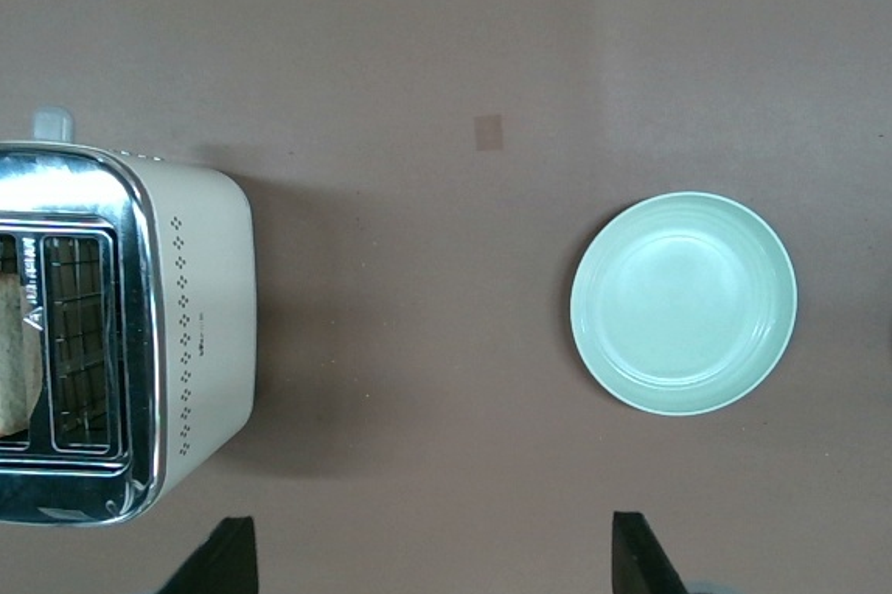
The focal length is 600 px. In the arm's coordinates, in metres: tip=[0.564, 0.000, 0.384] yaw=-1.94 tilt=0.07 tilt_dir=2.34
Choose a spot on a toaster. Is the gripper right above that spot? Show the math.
Toaster: at (126, 248)
Spot straight below the gripper: (476, 305)
Gap right in the picture ≈ -0.208 m
Gap up in the picture ≈ 0.067 m
Picture right, in the arm's axes = (cos(yaw), sin(yaw)) = (cos(-1.94), sin(-1.94)) = (-0.361, -0.933)
Picture up, in the arm's axes = (-sin(yaw), cos(yaw)) = (0.933, -0.361)
Move = gap right · picture right + gap up · picture up = -0.208 · (-0.361, -0.933) + 0.067 · (0.933, -0.361) = (0.138, 0.170) m
Goal = tip + move = (0.564, 0.000) + (0.138, 0.170) = (0.702, 0.170) m
Length of the move = √(0.138² + 0.170²) = 0.219 m
Lined up (within 0.02 m)? 0.219 ≥ 0.02, so no
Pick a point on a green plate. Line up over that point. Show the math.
Green plate: at (682, 294)
Spot straight below the gripper: (476, 305)
Gap right in the picture ≈ 0.186 m
Gap up in the picture ≈ 0.008 m
Picture right, in the arm's axes = (cos(yaw), sin(yaw)) = (cos(-1.94), sin(-1.94)) = (-0.361, -0.933)
Picture up, in the arm's axes = (-sin(yaw), cos(yaw)) = (0.933, -0.361)
Move = gap right · picture right + gap up · picture up = 0.186 · (-0.361, -0.933) + 0.008 · (0.933, -0.361) = (-0.060, -0.176) m
Goal = tip + move = (0.564, 0.000) + (-0.060, -0.176) = (0.504, -0.176) m
Length of the move = √((-0.060)² + (-0.176)²) = 0.186 m
Lined up to begin with (within 0.02 m)? 0.186 ≥ 0.02, so no
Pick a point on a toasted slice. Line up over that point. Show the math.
Toasted slice: at (6, 344)
Spot straight below the gripper: (476, 305)
Gap right in the picture ≈ -0.294 m
Gap up in the picture ≈ 0.008 m (measured in the arm's xy plane; from this camera angle, the point appears below the landing spot)
Picture right, in the arm's axes = (cos(yaw), sin(yaw)) = (cos(-1.94), sin(-1.94)) = (-0.361, -0.933)
Picture up, in the arm's axes = (-sin(yaw), cos(yaw)) = (0.933, -0.361)
Move = gap right · picture right + gap up · picture up = -0.294 · (-0.361, -0.933) + 0.008 · (0.933, -0.361) = (0.114, 0.271) m
Goal = tip + move = (0.564, 0.000) + (0.114, 0.271) = (0.678, 0.271) m
Length of the move = √(0.114² + 0.271²) = 0.294 m
Lined up to begin with (within 0.02 m)? 0.294 ≥ 0.02, so no
